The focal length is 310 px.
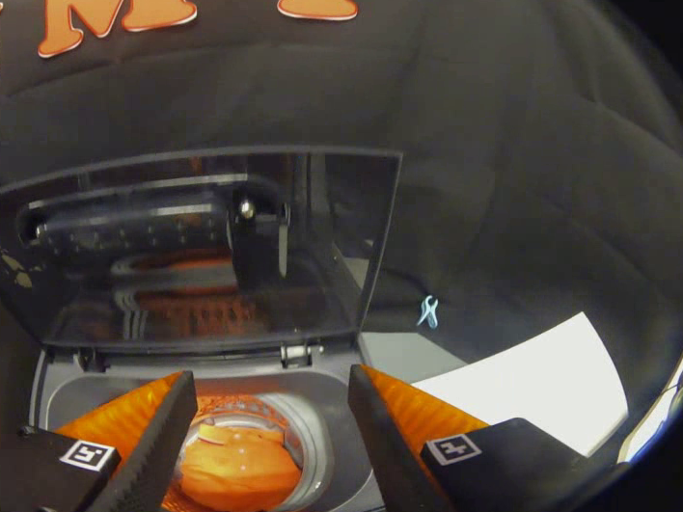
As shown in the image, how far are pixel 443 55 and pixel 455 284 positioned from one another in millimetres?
914

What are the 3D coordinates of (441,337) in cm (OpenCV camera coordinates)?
(48.2, 43.0, 135.5)

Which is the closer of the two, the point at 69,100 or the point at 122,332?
the point at 122,332

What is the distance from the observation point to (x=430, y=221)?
947 millimetres

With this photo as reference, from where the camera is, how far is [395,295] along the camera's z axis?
1.240m

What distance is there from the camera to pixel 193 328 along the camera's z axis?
0.885 feet

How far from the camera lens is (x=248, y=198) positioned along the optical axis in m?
0.195

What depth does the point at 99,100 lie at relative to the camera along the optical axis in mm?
445

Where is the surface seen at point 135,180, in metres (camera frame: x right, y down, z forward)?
(-0.127, -0.055, 0.159)

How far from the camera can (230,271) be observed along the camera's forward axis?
23.1 cm

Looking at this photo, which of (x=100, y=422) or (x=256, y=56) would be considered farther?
(x=256, y=56)

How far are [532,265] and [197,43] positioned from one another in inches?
48.47

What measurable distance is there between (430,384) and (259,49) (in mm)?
759

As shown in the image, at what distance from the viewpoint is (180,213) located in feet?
0.602

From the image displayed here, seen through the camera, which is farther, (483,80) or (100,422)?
(483,80)

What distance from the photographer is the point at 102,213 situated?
16.3 centimetres

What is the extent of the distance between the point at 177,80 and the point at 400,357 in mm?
1393
